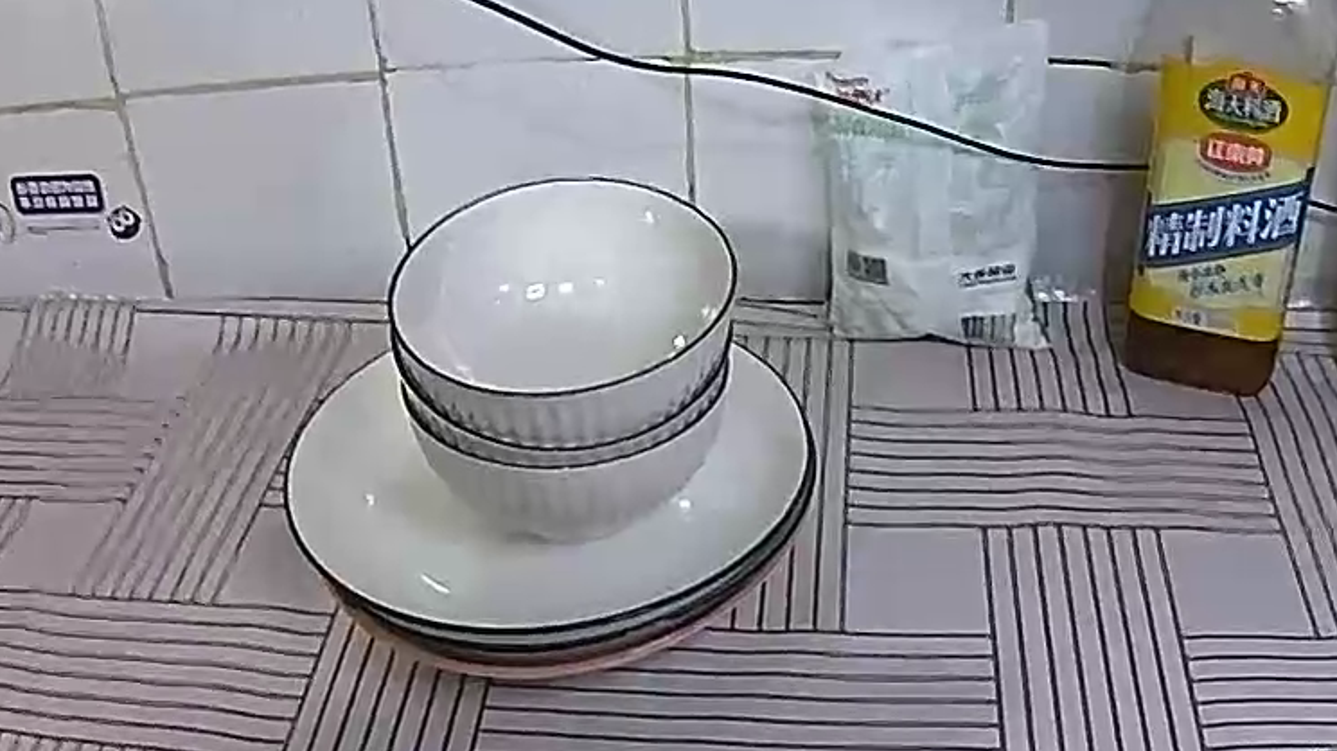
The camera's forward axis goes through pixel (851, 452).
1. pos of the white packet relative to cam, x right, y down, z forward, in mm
(37, -121, 578)
